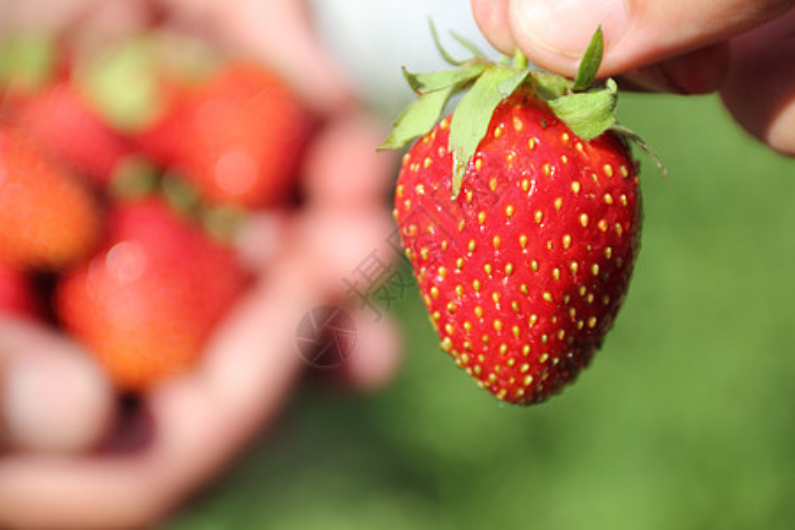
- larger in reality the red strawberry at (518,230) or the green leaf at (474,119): The red strawberry
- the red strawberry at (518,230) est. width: 30 mm
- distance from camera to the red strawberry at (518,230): 176 mm
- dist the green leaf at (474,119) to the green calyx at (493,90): 4 mm
